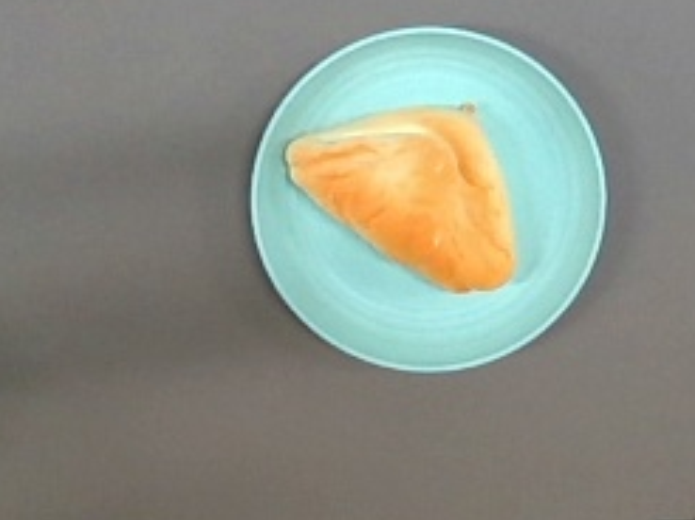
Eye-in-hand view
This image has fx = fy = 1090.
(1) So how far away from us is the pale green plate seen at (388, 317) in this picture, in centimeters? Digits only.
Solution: 63.4
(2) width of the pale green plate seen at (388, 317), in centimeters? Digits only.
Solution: 19.8
